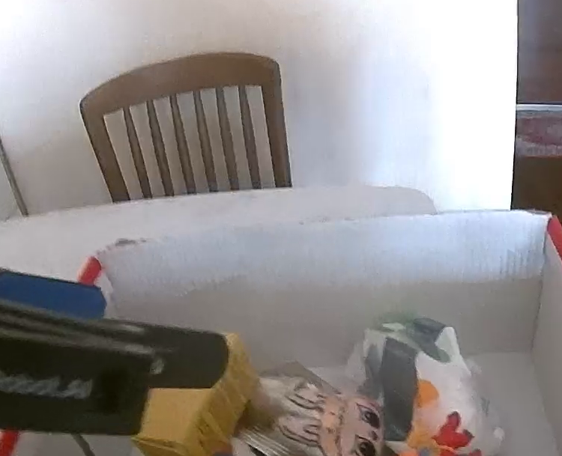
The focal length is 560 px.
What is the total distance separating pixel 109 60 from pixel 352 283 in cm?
110.7

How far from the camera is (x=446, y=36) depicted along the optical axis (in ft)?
3.77

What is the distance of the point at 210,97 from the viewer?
1225 millimetres

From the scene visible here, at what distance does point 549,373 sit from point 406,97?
1.02 m

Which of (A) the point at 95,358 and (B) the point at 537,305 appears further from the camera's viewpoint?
(B) the point at 537,305

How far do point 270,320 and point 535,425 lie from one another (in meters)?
0.18

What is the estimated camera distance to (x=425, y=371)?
0.26 meters

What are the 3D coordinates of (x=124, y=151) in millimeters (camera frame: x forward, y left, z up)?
(1277, 367, 188)

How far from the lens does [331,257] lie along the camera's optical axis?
1.073 ft

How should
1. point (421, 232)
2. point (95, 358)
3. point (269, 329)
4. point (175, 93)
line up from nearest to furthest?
point (95, 358), point (421, 232), point (269, 329), point (175, 93)

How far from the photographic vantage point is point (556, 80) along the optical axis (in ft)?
8.69

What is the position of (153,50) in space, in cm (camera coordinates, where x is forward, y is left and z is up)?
(122.7, 29.8, 41.7)

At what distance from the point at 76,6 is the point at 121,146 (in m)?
0.36

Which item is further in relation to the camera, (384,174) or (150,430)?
(384,174)

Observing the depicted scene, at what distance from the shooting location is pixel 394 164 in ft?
4.34

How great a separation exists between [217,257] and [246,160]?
3.151ft

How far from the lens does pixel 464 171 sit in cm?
131.3

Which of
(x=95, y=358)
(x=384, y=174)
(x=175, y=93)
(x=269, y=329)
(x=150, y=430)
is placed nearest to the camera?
(x=95, y=358)

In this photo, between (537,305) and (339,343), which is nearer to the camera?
(537,305)

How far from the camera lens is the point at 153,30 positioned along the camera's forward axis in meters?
1.20

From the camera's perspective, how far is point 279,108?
1.17 metres

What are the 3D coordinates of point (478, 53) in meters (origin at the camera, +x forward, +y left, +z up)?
(1.156, -0.424, 0.406)

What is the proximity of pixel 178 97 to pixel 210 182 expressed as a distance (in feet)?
0.71
